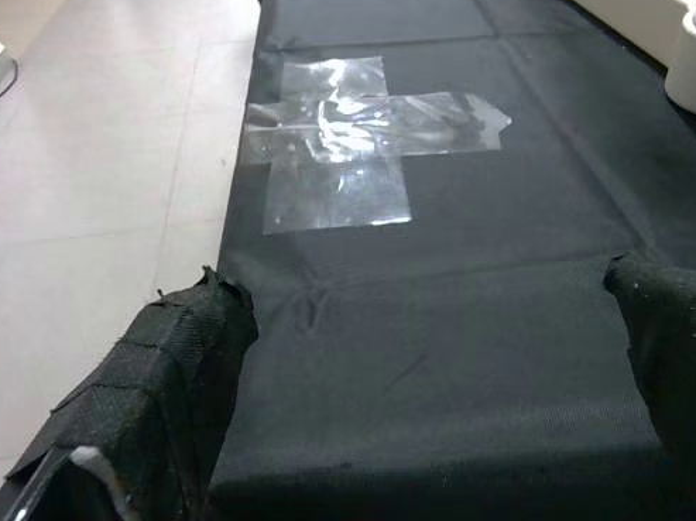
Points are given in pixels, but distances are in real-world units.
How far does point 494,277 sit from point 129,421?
0.505ft

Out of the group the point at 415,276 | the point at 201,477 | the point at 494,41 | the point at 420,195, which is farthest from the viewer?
the point at 494,41

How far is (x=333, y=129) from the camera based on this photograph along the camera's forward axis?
280mm

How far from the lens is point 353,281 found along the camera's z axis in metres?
0.202

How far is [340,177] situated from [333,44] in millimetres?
144

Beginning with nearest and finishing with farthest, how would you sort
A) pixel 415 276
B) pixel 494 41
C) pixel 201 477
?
pixel 201 477
pixel 415 276
pixel 494 41

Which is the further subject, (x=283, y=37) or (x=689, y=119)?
(x=283, y=37)

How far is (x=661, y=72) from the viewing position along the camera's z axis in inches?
11.89

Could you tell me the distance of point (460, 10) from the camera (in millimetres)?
383

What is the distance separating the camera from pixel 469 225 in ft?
0.721

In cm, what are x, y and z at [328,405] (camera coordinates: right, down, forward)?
(-0.6, 4.1, 16.6)

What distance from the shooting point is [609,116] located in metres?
0.272

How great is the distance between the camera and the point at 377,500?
151 millimetres

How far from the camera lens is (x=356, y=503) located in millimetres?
152

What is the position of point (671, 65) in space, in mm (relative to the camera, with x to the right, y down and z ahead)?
(165, -100, 277)

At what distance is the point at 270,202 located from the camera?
240 mm

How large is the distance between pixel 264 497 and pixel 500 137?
0.188m

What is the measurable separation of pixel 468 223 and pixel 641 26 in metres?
0.202

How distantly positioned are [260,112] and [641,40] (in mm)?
227

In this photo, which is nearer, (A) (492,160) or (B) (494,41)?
(A) (492,160)

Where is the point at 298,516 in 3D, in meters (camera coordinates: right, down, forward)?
(-0.013, 0.067, 0.155)

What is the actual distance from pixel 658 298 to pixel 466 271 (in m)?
0.116

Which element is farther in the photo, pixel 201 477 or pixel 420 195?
pixel 420 195
